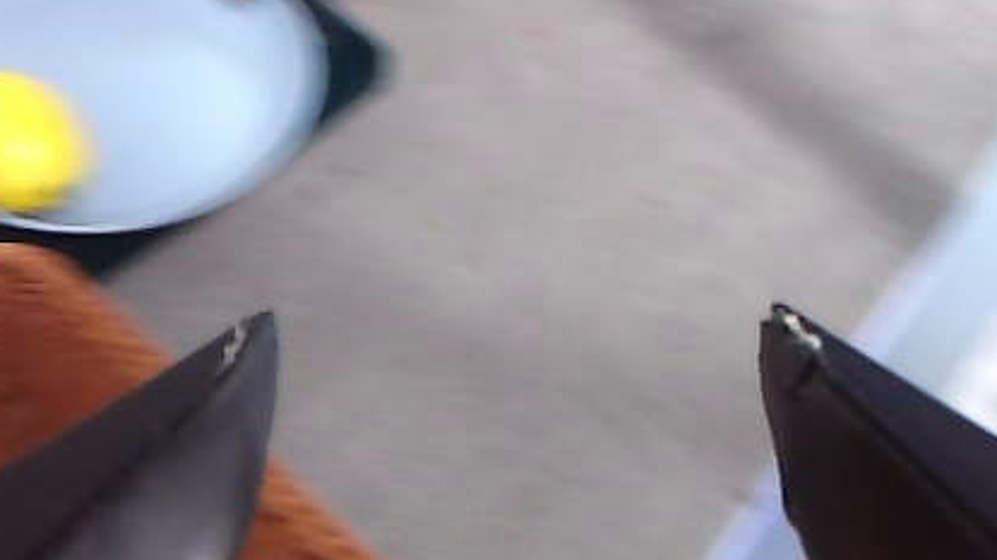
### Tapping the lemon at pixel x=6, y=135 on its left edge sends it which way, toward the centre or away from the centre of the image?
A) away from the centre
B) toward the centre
B

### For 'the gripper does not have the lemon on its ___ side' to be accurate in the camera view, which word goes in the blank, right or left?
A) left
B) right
B

